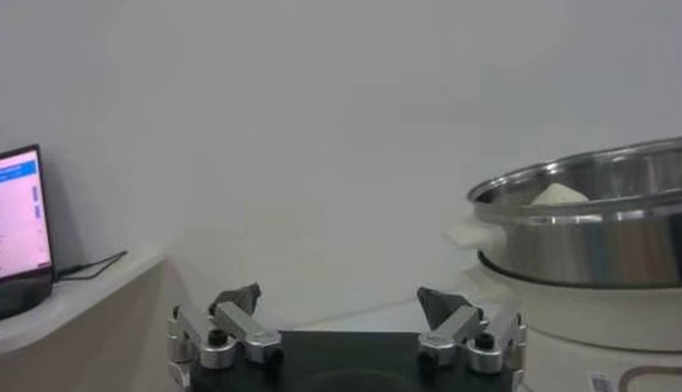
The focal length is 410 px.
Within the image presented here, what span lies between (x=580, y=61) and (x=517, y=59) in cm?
10.7

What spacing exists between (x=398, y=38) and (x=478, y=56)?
14.3 centimetres

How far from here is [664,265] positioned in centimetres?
30.2

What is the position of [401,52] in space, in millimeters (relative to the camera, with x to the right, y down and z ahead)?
(107, -252, 715)

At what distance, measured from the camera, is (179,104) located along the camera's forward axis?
2.412 ft

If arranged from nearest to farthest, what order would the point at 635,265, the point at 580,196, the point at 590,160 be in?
the point at 635,265, the point at 580,196, the point at 590,160

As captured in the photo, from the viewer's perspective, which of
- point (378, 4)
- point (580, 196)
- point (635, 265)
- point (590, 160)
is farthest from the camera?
point (378, 4)

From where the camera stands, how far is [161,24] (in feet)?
2.354

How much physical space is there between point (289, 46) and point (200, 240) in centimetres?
39.8

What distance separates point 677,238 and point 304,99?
568 mm

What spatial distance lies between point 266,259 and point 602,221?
577 mm

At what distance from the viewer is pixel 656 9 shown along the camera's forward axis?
0.697 m

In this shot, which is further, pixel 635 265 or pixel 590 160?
pixel 590 160

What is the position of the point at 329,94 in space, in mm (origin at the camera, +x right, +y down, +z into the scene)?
(-22, -182, 727)

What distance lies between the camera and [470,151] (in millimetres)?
735

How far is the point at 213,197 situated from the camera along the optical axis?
2.477ft

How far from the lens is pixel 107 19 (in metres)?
0.719

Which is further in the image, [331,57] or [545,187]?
[331,57]

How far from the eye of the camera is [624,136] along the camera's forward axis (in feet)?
2.377

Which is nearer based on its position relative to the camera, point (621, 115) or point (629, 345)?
point (629, 345)

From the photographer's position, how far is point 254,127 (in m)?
0.737

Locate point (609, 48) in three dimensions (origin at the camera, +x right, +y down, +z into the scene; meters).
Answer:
(0.462, -0.252, 0.707)

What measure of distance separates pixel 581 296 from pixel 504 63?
49.4 cm
